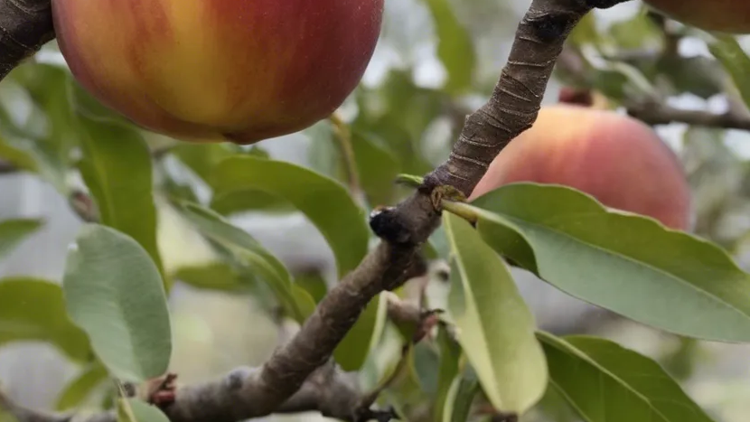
* **depth diff the green leaf at pixel 320,213 - the spot at 188,7 (meters):** 0.094
* **depth diff the spot at 578,123 - the spot at 657,272 (meters):** 0.130
* **the spot at 130,306 depth estimate (meters):** 0.405
